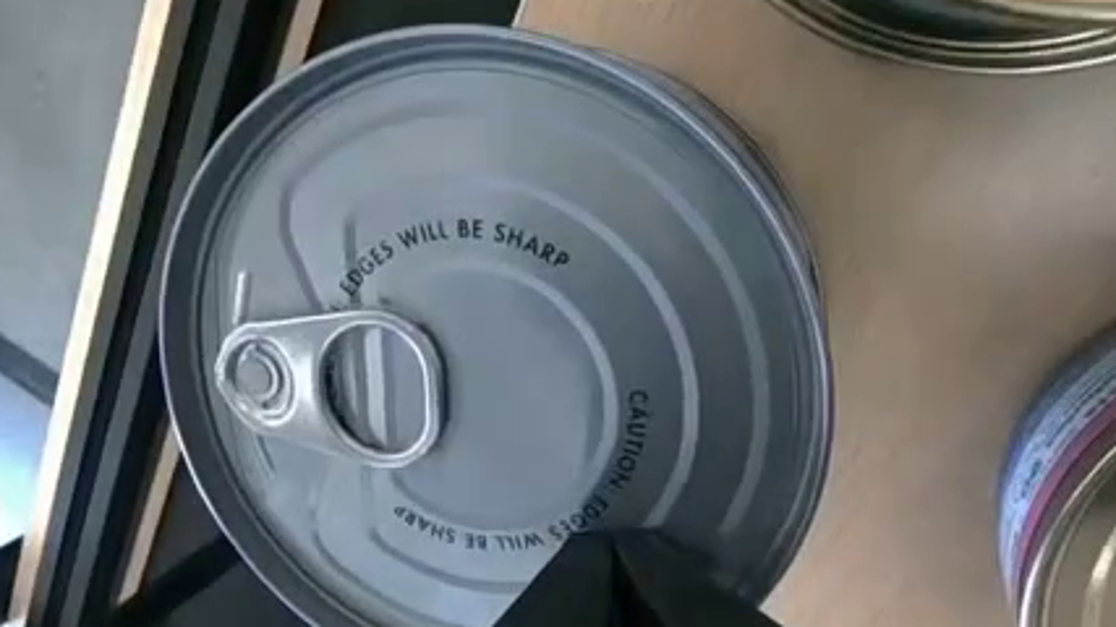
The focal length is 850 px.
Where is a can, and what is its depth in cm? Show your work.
Pixel: (495, 359)
Edges: (172, 418), (810, 255)
Size in pixels = √((810 - 172)² + (418 - 255)²) = 658 px
True size ≈ 8.8 cm
Distance = focal length · true size / size in pixels = 850 · 8.8 / 658 = 11.4 cm
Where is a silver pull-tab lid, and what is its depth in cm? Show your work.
Pixel: (275, 356)
Edges: (329, 314), (329, 453)
Size in pixels = 453 - 314 = 139 px
True size ≈ 1.9 cm
Distance = focal length · true size / size in pixels = 850 · 1.9 / 139 = 11.6 cm
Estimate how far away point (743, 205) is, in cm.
9.4
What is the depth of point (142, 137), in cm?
21.1
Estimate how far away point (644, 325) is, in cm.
10.0
